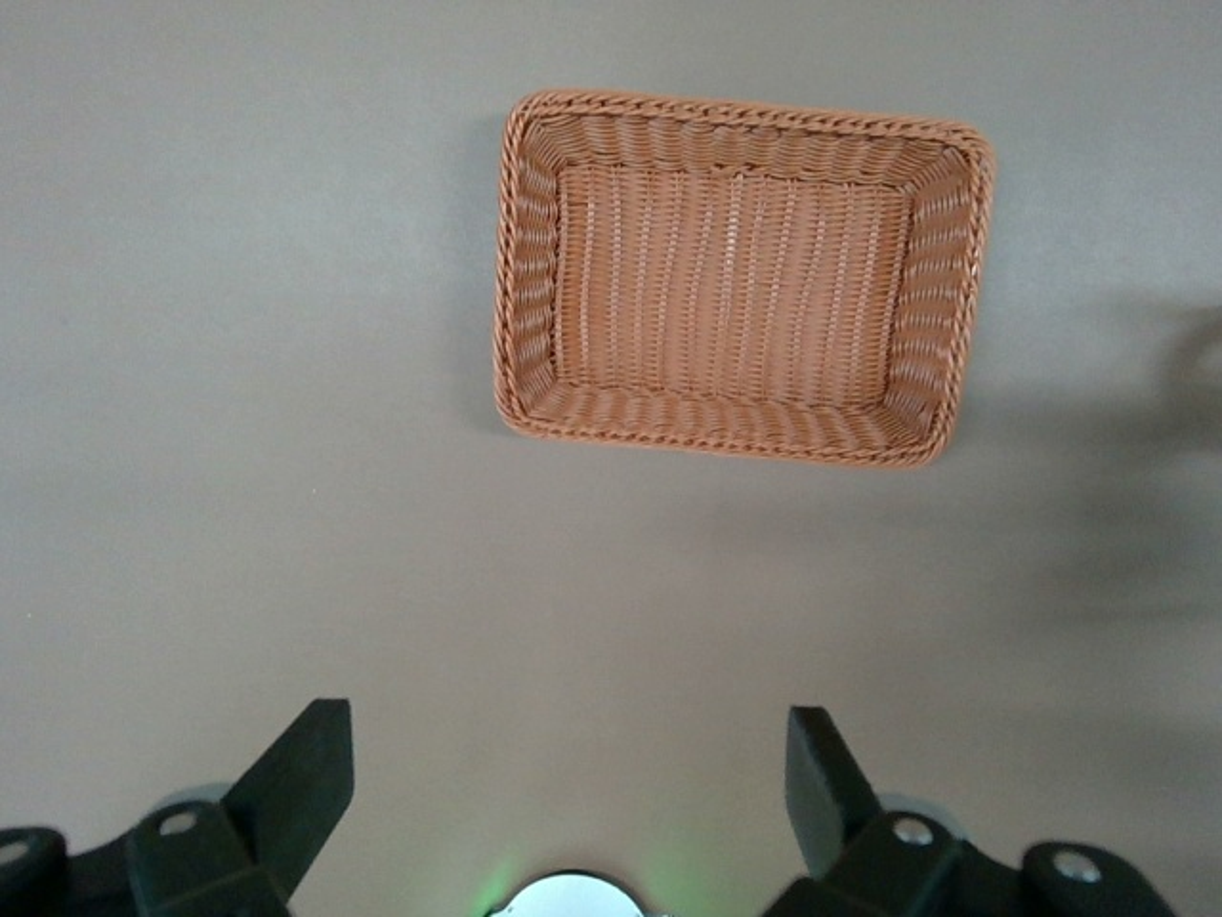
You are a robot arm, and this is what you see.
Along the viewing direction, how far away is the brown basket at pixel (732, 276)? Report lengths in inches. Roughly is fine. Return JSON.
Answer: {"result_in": 23}
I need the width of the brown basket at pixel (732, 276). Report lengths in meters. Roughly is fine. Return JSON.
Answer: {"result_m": 0.34}
